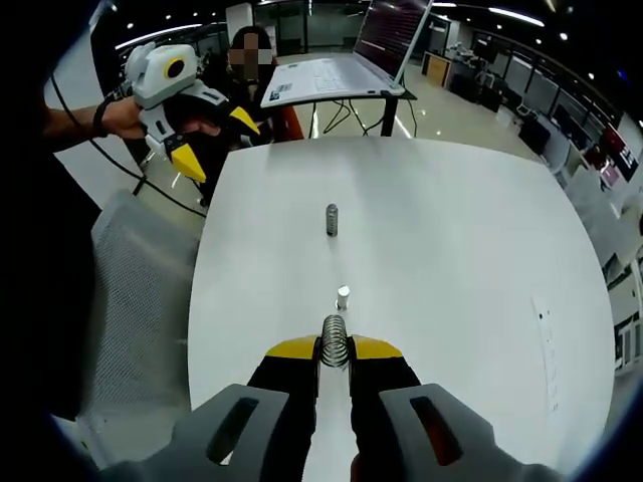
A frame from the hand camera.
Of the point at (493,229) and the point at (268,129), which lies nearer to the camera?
point at (493,229)

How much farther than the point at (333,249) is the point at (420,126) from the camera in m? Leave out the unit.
1.732

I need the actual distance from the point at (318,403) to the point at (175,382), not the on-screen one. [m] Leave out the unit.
0.212

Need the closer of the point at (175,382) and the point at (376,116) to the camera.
point at (175,382)

